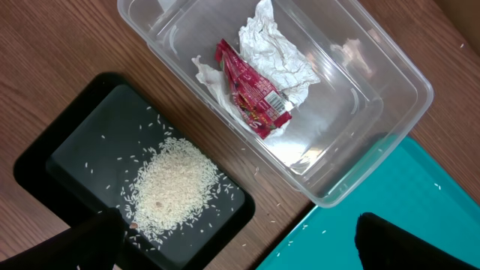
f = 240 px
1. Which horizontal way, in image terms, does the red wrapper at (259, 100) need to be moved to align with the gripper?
Left
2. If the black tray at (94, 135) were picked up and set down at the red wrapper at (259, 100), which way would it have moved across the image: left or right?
Right
